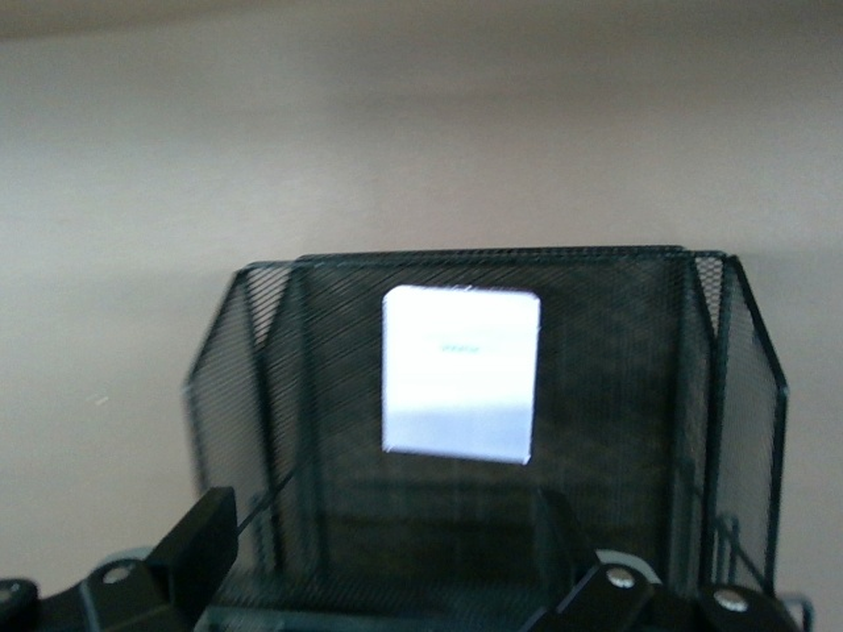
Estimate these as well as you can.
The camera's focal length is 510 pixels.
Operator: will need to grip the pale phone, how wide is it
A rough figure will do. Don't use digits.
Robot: Seven centimetres.
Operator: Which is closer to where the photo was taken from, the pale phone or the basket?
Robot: The pale phone.
